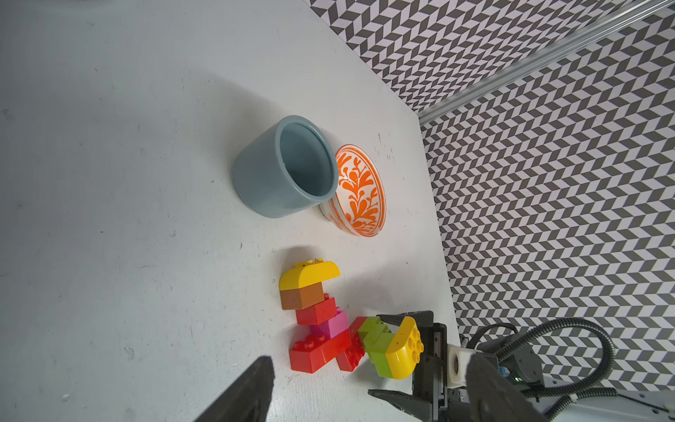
What's the 3D distance the blue-grey cup @ <284, 176> to the pink brick @ <329, 328>?
[A] 6.3 in [B] 9.0 in
Answer:
A
How far does the camera sit from the pink brick @ <329, 328>?
[A] 4.7 in [B] 10.3 in
Answer:
B
will need to grip the blue-grey cup @ <284, 176>, how wide is it
[A] 7.4 in [B] 4.0 in
Answer:
B
